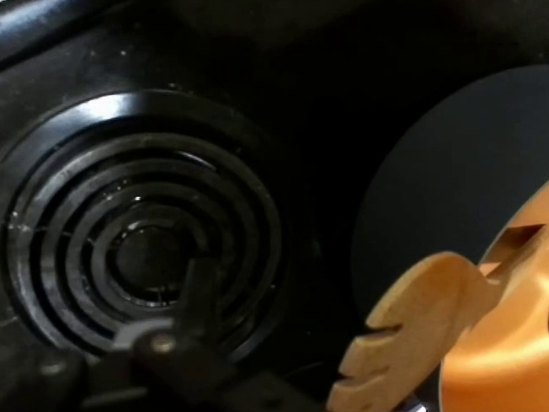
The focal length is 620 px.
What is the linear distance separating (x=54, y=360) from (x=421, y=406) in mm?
234

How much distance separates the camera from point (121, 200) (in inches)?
12.71

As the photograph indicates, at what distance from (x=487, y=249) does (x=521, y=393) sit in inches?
9.22

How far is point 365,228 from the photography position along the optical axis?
0.343m

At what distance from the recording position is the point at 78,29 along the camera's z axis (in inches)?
11.64

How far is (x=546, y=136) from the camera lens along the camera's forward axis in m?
0.262

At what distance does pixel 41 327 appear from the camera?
336 millimetres

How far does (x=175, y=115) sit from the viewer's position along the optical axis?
32.0 cm

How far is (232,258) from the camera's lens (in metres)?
0.353

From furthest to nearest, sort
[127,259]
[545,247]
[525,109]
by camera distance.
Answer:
[545,247]
[127,259]
[525,109]

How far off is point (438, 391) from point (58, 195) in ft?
0.677

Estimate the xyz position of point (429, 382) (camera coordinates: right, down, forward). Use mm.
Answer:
(68, 78, 273)

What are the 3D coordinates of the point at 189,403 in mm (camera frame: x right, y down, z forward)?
(-13, 31, 96)

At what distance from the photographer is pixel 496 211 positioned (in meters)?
0.251

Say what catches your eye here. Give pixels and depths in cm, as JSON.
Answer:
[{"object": "pot", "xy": [457, 177], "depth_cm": 28.2}]

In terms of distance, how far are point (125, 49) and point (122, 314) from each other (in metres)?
0.147

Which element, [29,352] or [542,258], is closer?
[29,352]

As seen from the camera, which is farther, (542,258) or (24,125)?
(542,258)
